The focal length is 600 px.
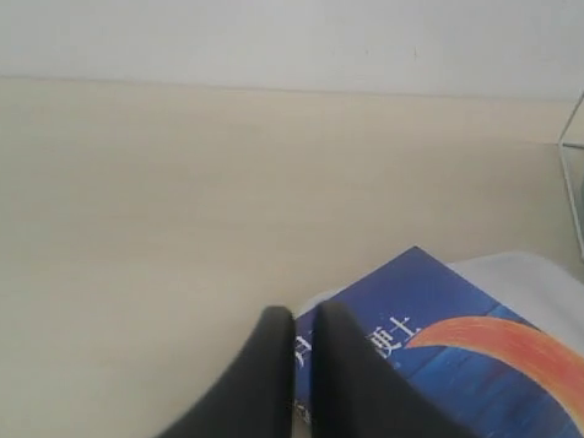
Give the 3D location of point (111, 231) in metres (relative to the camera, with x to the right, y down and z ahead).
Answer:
(-0.134, 0.009, 0.451)

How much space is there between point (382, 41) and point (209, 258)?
1.132 feet

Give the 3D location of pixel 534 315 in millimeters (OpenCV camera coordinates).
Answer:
(155, 62, 386)

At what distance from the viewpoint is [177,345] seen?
0.360m

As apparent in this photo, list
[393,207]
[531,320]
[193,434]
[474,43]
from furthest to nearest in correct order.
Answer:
[474,43]
[393,207]
[531,320]
[193,434]

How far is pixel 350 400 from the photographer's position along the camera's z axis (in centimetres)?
8.0

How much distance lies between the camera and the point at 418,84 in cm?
67.2

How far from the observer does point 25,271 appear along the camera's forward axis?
41.1 cm

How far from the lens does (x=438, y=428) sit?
7.3 cm

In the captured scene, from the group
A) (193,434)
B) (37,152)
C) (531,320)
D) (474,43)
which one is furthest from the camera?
(474,43)

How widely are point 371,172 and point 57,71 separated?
0.378 metres

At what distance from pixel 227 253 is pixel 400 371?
0.162 metres

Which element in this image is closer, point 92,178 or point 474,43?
point 92,178

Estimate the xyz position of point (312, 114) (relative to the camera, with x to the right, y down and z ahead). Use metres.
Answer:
(0.021, -0.109, 0.631)

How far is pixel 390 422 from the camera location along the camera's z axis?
0.243 feet

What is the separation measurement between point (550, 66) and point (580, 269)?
305mm

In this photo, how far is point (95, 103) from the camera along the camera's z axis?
636 mm

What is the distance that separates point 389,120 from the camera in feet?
2.051

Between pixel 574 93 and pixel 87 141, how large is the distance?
0.517 m

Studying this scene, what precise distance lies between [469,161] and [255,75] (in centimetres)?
25.7

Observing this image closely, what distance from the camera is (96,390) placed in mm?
332

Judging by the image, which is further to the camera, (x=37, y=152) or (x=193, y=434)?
(x=37, y=152)

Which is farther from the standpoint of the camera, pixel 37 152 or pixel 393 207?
pixel 37 152
